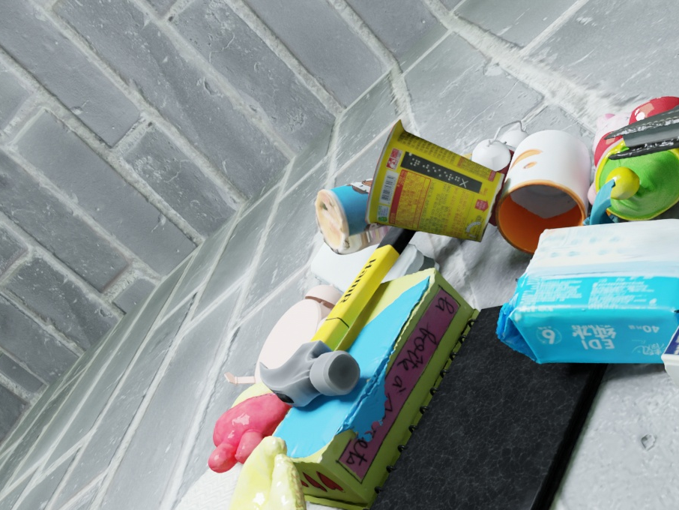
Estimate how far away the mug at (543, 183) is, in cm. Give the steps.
Opposite edges: (533, 133), (533, 254)
True size ≈ 11.7 cm
Size in pixels = 254 - 133 = 121 px
Focal length ≈ 690 px
Distance = focal length × true size / size in pixels = 690 × 11.7 / 121 = 66.7 cm
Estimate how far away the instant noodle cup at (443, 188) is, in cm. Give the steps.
Opposite edges: (375, 169), (492, 211)
True size ≈ 11.9 cm
Size in pixels = √((492 - 375)² + (211 - 169)²) = 124 px
Distance = focal length × true size / size in pixels = 690 × 11.9 / 124 = 66.2 cm
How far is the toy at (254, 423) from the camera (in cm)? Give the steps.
Opposite edges: (276, 394), (208, 464)
True size ≈ 9.9 cm
Size in pixels = √((276 - 208)² + (464 - 394)²) = 98 px
Distance = focal length × true size / size in pixels = 690 × 9.9 / 98 = 69.7 cm
